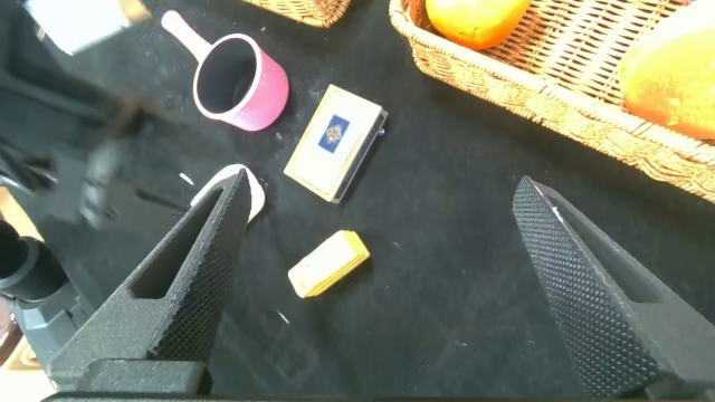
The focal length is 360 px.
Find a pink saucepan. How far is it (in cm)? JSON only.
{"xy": [239, 78], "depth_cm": 41.2}
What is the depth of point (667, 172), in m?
0.228
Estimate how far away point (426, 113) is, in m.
0.325
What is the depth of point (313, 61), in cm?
38.4
